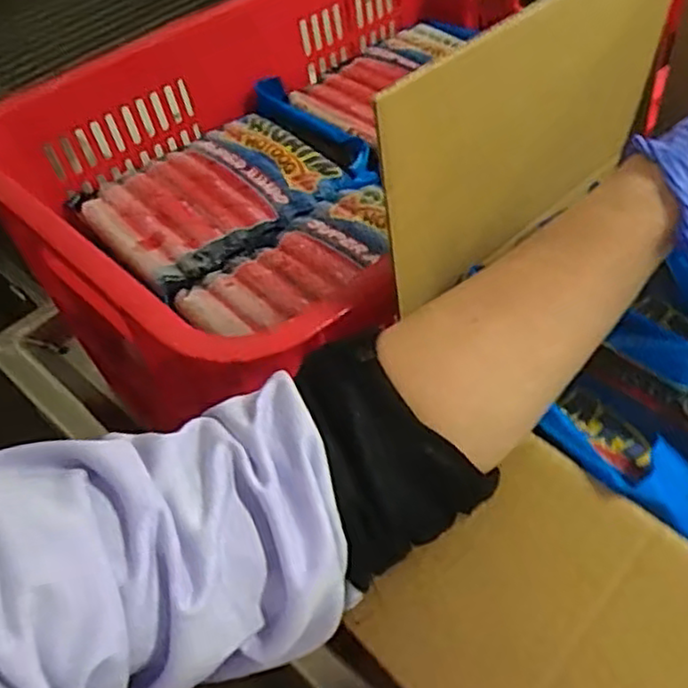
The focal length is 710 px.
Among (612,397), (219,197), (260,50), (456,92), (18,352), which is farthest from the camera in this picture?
(18,352)

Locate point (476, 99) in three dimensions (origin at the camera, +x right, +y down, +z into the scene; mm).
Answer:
(62, -116, 331)

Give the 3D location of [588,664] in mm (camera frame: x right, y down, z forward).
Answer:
(97, 127, 281)

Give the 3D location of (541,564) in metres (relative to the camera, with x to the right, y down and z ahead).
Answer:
(0.083, 0.092, 0.296)

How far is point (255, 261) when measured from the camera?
20.90 inches

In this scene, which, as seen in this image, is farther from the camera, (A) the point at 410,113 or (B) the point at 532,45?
(B) the point at 532,45

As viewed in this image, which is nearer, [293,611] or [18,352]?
[293,611]

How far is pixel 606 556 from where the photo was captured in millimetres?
283

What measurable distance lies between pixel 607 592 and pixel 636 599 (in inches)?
0.42

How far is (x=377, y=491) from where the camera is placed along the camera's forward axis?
28.7 centimetres

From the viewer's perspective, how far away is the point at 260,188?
0.60 metres

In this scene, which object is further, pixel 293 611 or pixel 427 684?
pixel 427 684

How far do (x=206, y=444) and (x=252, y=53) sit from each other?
49.7cm

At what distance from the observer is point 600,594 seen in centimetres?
28.2

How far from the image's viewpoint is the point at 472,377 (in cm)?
28.3

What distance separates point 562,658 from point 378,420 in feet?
0.41

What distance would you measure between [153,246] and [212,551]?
354 millimetres

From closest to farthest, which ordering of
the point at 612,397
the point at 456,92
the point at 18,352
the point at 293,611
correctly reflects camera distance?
1. the point at 293,611
2. the point at 456,92
3. the point at 612,397
4. the point at 18,352

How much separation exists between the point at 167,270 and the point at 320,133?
20.9 cm

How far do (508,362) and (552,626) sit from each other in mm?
111

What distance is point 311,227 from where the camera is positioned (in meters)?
0.55

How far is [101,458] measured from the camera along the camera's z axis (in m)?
0.26

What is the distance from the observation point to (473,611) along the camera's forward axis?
1.018 ft
